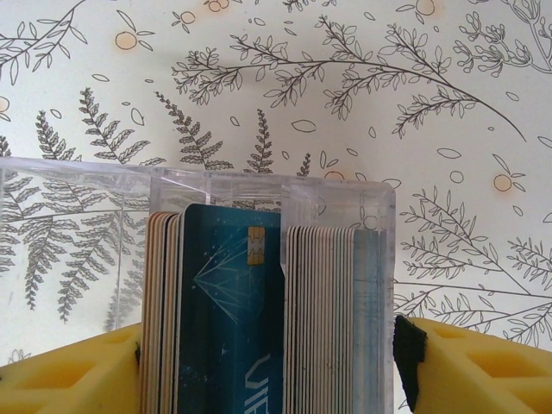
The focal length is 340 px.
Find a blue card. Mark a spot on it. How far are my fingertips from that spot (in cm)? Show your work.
Where the fingertips would meet: pixel (282, 335), depth ≈ 9.3 cm
Blue card: pixel (230, 347), depth ≈ 7.3 cm
Ahead = object depth - fingertip depth = 7.3 - 9.3 = -2.0 cm
Right of the fingertips ≈ -1.2 cm
Down from the fingertips ≈ -0.5 cm
Straight-line distance = sqrt(ahead^2 + right^2 + down^2) = sqrt((-2.0)^2 + (-1.2)^2 + (-0.5)^2) = 2.4 cm
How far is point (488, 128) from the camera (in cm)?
15.4
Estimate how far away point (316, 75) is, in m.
0.148
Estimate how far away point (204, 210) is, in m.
0.074
